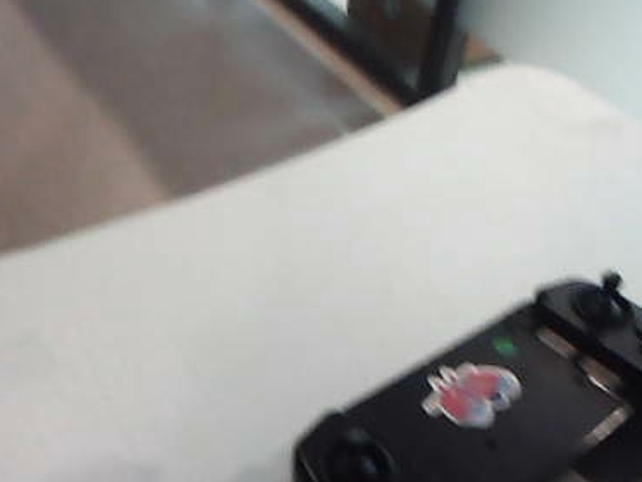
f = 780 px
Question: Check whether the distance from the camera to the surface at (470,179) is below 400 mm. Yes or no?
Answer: no

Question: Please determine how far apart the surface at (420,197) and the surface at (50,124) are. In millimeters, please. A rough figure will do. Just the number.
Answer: 1365

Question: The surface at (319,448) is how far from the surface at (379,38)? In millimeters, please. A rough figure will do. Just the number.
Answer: 1812

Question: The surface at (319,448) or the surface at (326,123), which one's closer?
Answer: surface at (319,448)

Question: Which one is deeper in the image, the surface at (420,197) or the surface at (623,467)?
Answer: surface at (420,197)

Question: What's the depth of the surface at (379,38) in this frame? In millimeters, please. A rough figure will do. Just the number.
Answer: 2024

